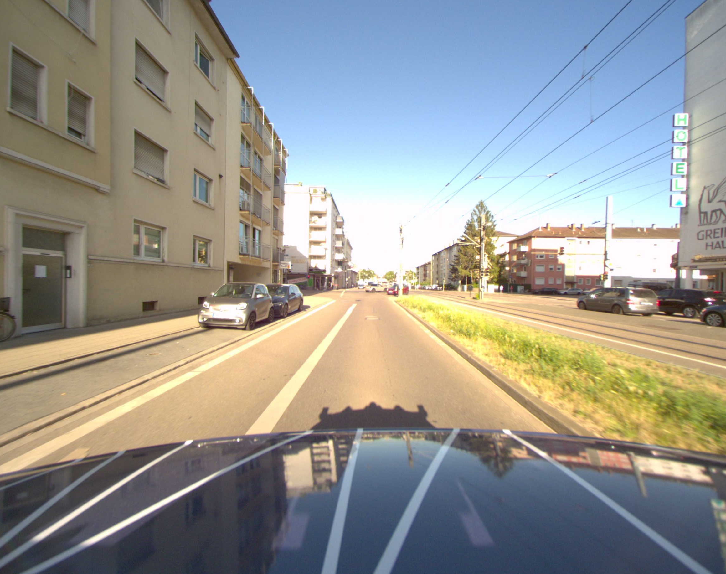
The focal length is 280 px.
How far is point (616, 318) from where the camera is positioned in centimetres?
1233

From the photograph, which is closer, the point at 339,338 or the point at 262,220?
the point at 339,338

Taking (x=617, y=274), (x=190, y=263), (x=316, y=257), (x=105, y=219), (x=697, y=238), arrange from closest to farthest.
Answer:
(x=105, y=219)
(x=190, y=263)
(x=697, y=238)
(x=316, y=257)
(x=617, y=274)

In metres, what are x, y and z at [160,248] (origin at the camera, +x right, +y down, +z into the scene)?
(-8.08, -1.53, 11.29)

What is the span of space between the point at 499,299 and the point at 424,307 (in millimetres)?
13144

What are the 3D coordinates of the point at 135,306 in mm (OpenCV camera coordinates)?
(-7994, 694, 9932)

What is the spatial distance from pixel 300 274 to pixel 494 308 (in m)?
43.6

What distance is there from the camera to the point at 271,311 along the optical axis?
1102 cm

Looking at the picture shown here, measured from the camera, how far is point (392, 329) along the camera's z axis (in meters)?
9.09

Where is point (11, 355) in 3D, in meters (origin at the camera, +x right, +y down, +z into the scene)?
(-7.08, 1.38, 5.69)

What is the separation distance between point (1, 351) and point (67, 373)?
2.45 meters

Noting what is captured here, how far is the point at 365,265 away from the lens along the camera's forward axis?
7429 centimetres

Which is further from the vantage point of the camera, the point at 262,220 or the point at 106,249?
the point at 262,220

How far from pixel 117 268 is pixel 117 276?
10.6 inches

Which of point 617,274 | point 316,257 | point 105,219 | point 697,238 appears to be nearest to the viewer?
point 105,219

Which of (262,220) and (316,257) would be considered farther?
(316,257)

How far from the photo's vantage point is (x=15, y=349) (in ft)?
20.1

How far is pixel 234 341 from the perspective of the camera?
8.14 meters

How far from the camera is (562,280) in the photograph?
60400 millimetres

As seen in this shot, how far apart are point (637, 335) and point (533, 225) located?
67.1 metres

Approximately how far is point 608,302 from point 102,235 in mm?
24038

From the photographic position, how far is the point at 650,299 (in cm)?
1529

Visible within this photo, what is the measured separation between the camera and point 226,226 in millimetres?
16039
